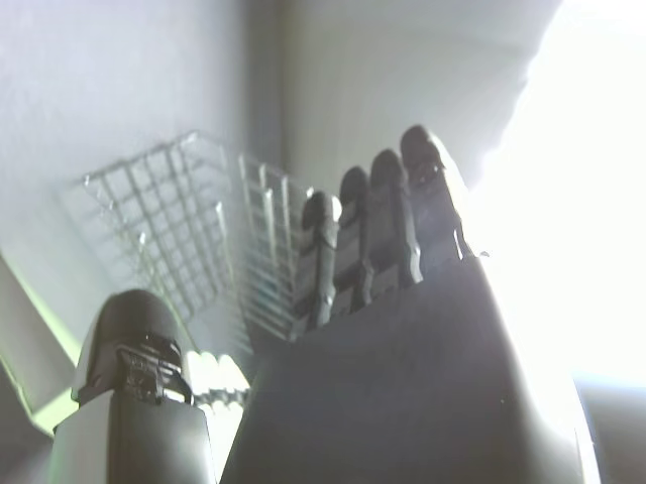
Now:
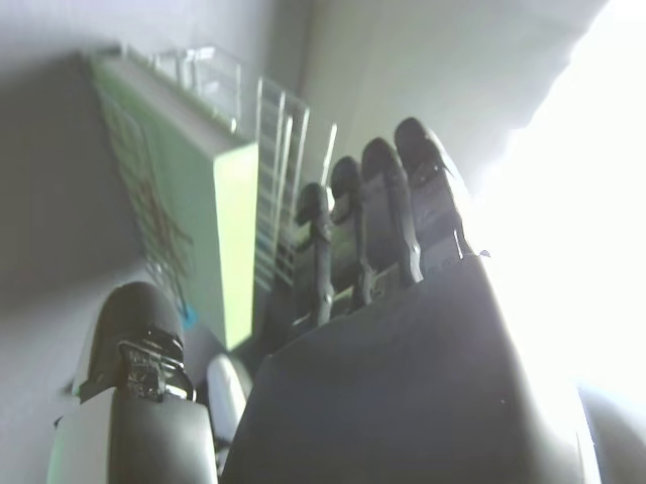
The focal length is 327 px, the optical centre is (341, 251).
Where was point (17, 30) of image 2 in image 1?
[25, 165]
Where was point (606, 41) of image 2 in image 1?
[559, 56]
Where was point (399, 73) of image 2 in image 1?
[370, 117]
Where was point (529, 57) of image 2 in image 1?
[488, 83]
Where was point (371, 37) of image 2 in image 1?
[339, 90]
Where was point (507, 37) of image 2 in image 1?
[463, 69]
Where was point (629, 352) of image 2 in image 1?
out of view
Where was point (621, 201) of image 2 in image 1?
[614, 197]
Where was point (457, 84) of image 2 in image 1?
[426, 118]
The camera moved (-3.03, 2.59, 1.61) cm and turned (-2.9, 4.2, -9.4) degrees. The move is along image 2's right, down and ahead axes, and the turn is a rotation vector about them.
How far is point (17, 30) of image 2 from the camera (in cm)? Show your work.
Same point in image 1: (25, 165)
Lens distortion: too large to triangulate
Depth ≈ 19.4 cm
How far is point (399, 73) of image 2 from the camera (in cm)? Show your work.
Same point in image 1: (370, 117)
Lens distortion: small
With the camera's turn undone = (370, 117) rotated by (2.9, -4.2, 9.4) degrees = (370, 103)
Parallax in y = 103 − 73 = 30 px
Pixels from centre = 103 − 251 = -148 px
Depth = (focal length × move down − pixels from centre × move ahead) ÷ parallax = (327 × 2.59 − (-148) × 1.61) ÷ 30 = (846.93 − (-238.28)) ÷ 30 = 1085.21 ÷ 30 = 36.2 cm
